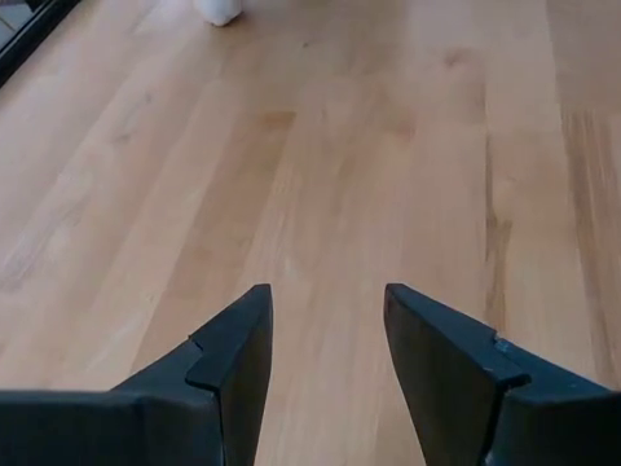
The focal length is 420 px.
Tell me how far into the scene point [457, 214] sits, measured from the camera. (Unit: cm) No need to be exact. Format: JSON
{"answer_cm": 26}
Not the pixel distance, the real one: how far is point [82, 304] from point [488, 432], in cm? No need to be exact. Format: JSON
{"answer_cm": 27}
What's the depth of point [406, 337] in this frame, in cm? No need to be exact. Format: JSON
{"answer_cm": 9}
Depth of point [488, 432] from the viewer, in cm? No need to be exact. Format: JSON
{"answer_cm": 6}
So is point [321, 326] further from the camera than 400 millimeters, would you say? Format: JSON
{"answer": false}
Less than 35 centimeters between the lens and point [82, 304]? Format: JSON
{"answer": true}
